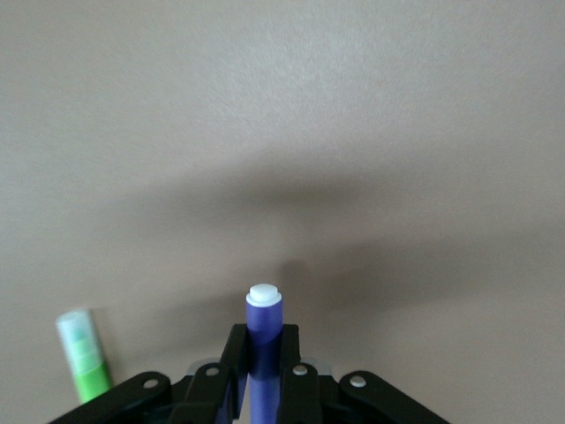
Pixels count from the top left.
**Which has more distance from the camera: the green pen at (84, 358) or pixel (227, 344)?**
green pen at (84, 358)

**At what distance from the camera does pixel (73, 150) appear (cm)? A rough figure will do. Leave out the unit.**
18

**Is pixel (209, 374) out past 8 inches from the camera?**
Nope

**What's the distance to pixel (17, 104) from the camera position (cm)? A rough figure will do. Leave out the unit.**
17

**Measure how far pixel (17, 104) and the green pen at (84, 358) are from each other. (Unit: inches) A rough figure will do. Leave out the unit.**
6

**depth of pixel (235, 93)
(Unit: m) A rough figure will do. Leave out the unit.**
0.17

